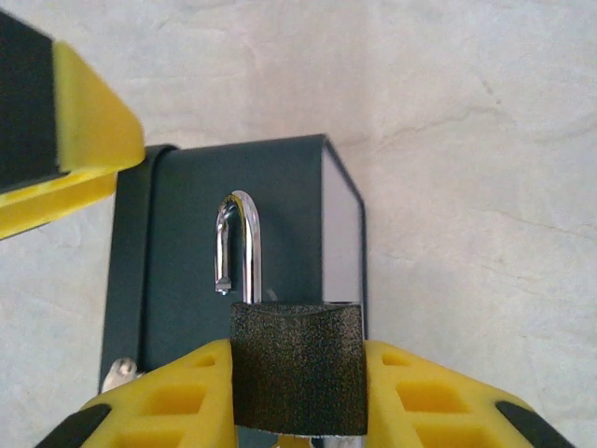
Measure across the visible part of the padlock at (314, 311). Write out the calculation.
Physical span ≈ 3.1 cm
Edges: (230, 318), (360, 308)
Span in pixels = √((360 - 230)² + (318 - 308)²) = 130 px
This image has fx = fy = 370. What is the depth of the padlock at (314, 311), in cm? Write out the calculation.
Distance = focal length · physical span / span in pixels = 370 · 3.1 / 130 = 8.8 cm
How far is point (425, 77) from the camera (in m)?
0.229
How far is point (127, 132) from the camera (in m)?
0.117
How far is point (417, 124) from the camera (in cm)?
22.7
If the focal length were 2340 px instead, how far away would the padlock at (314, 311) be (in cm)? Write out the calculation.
Distance = focal length · physical span / span in pixels = 2340 · 3.1 / 130 = 55.8 cm
